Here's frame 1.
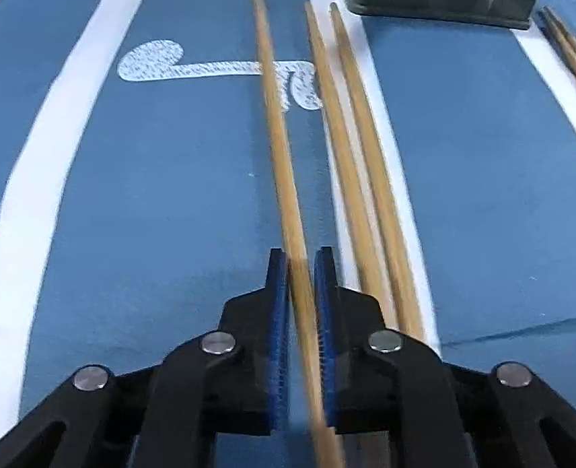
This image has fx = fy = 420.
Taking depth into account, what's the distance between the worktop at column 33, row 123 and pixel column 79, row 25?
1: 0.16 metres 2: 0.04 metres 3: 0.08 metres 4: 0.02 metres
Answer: 3
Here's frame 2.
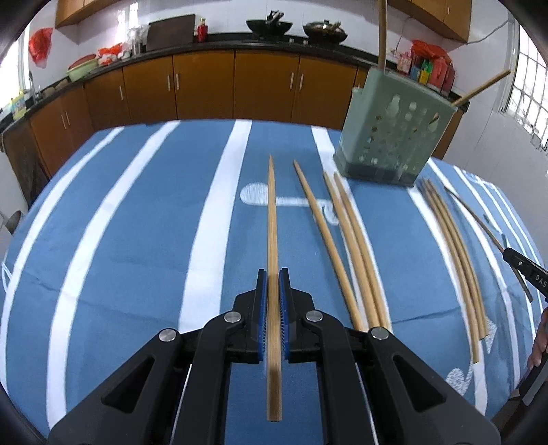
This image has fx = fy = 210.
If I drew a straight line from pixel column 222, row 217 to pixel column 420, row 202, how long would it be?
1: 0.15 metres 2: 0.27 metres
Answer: 2
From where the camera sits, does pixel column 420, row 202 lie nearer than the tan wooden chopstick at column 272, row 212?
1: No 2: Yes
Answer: 1
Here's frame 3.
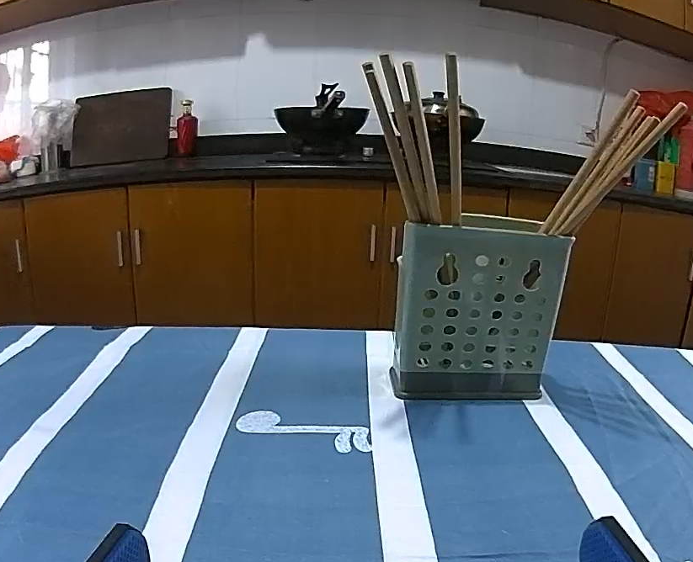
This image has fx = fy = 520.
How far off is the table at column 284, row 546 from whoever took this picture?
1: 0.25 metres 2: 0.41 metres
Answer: 1
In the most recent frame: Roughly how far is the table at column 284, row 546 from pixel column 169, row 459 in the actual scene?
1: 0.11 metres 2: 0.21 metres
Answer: 1
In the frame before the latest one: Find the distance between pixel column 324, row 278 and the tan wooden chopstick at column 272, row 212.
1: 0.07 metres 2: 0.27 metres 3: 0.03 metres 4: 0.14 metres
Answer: 1
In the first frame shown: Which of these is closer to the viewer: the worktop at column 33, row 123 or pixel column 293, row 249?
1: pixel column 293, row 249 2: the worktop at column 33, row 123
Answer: 1
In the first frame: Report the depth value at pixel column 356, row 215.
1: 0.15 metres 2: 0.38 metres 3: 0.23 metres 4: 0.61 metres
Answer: 1
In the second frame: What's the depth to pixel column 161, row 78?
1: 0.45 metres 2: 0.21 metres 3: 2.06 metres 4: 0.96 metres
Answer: 4
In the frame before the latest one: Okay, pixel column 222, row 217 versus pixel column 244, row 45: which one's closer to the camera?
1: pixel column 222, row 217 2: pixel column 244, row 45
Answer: 1
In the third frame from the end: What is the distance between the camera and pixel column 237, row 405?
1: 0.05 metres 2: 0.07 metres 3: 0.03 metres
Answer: 2
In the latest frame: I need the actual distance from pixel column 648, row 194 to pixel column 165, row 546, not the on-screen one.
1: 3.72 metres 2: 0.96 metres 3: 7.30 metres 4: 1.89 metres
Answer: 4
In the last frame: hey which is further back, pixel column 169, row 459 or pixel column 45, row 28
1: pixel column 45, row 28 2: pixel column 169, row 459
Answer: 1
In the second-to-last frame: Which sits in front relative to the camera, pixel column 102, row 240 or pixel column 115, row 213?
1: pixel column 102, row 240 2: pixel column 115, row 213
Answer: 1
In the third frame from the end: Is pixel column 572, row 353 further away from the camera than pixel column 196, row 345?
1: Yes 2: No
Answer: 1
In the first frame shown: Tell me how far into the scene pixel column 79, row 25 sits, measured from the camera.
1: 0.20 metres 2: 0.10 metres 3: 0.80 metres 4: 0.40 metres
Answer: 1
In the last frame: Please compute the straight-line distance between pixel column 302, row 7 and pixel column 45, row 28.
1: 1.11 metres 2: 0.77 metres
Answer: 1
